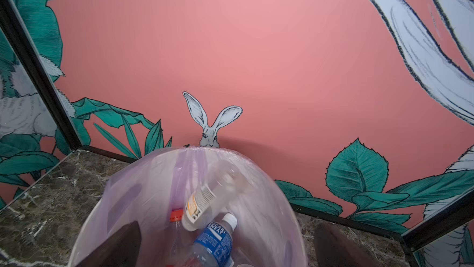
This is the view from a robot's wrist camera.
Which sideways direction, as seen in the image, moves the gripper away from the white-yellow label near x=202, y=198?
right
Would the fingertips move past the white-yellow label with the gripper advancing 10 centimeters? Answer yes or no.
no
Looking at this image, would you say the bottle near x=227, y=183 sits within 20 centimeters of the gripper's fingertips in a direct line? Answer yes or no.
no
